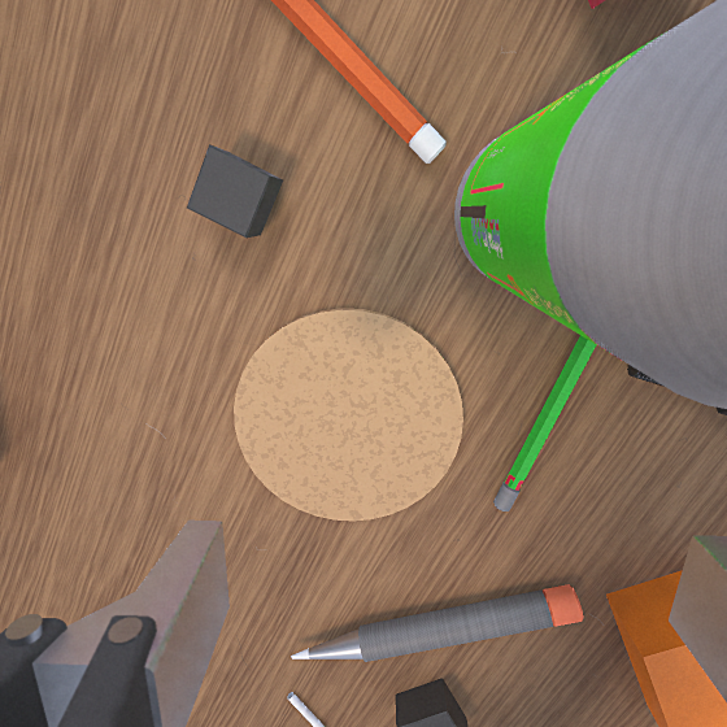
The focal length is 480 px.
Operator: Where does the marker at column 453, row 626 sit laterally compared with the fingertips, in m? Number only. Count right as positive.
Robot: 0.02
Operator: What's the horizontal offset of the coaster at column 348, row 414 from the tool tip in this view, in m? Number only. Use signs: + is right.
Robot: -0.03
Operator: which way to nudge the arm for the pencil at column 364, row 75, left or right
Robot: left
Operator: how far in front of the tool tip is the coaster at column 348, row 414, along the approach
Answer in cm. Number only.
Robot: 11
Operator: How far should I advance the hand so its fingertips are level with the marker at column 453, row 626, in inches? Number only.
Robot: 4
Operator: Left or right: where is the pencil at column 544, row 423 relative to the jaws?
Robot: right
